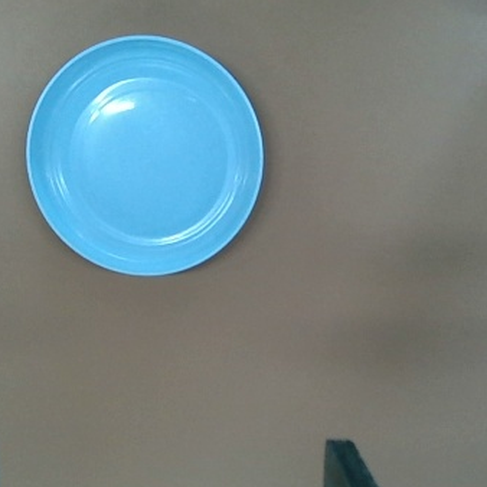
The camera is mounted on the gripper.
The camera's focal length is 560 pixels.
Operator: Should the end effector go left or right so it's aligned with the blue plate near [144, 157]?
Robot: Left.
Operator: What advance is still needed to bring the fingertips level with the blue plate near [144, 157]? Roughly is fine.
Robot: 33cm.
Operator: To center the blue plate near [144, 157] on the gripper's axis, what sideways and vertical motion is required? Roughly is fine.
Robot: Left: 4cm, up: 10cm.
